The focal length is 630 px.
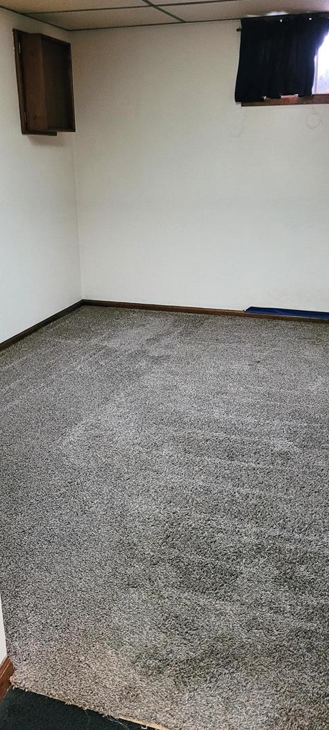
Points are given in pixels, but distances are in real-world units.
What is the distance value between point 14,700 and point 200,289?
3.75 m

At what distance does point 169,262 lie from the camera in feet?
16.4

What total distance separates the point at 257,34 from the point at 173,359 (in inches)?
89.3

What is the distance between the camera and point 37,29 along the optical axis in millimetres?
4243

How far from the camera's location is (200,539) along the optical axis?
2218 mm

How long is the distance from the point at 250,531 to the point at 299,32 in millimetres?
3368

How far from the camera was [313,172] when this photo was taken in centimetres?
445

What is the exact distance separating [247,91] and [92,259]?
177 cm

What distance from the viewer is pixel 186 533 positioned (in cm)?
226

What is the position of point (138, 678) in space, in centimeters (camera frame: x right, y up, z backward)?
(-7, -83, -167)

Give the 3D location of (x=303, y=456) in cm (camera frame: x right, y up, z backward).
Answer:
(61, -40, -278)

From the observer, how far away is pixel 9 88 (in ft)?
13.2

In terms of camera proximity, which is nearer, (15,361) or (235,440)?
(235,440)

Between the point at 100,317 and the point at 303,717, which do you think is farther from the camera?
the point at 100,317

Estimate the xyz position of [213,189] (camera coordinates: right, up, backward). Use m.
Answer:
(0.37, 1.33, -4.72)

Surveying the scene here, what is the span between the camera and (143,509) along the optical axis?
2.40m

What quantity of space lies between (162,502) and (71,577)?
522 mm

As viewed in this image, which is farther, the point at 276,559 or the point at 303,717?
the point at 276,559

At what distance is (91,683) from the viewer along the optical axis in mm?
1653

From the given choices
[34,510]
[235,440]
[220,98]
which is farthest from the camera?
[220,98]

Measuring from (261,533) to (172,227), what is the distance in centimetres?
315

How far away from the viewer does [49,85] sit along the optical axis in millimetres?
4265

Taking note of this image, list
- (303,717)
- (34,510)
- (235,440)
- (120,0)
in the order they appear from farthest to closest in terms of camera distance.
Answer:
(120,0) → (235,440) → (34,510) → (303,717)
